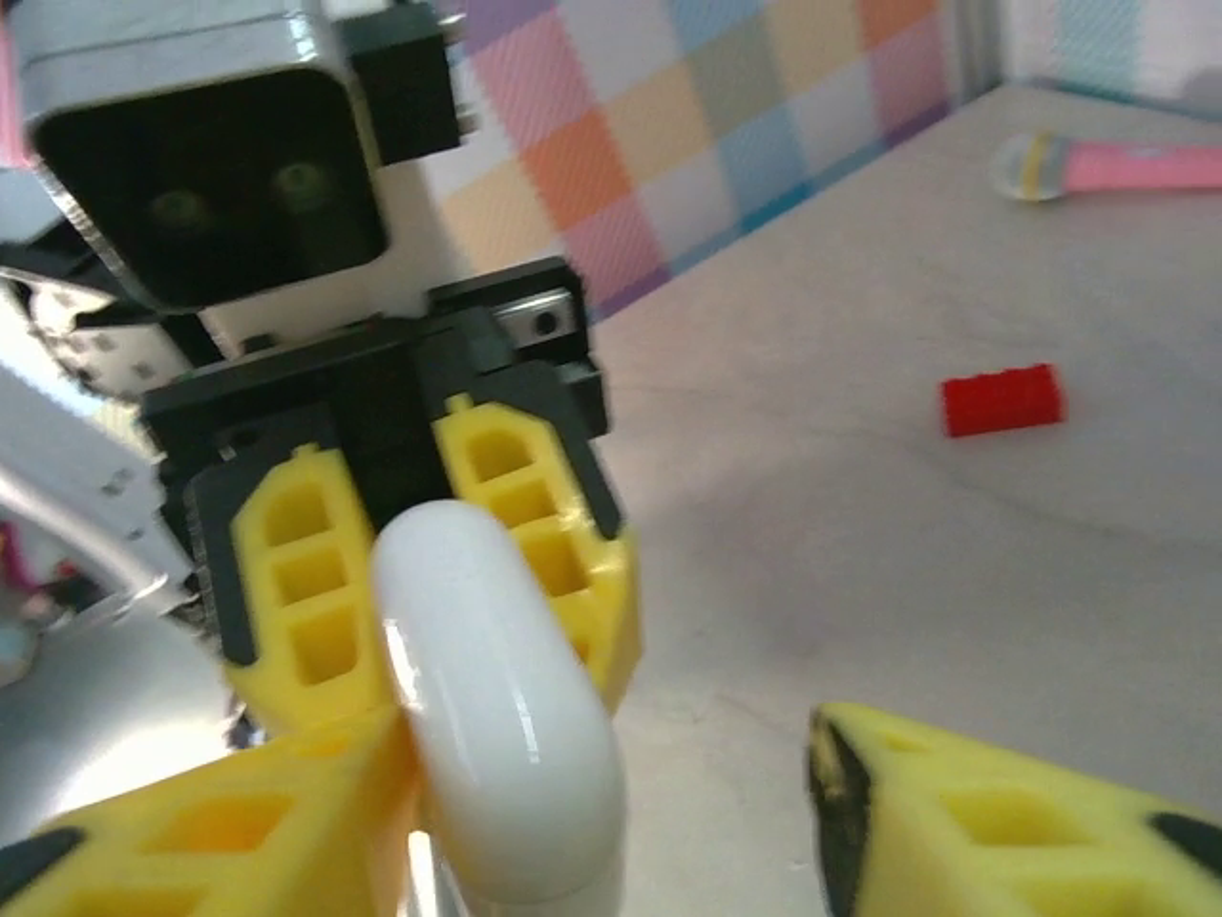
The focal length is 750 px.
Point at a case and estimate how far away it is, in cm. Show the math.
Position in the image: (499, 709)
Opposite edges: (414, 736), (596, 691)
Apparent size = √((596 - 414)² + (736 - 691)²) = 187 px
Physical size ≈ 2.1 cm
Distance from the camera = focal length × physical size / apparent size = 750 × 2.1 / 187 = 8.4 cm
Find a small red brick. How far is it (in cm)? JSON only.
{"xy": [1003, 400], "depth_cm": 44.1}
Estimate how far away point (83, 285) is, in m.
0.227
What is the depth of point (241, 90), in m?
0.097
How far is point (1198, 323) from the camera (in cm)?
44.4
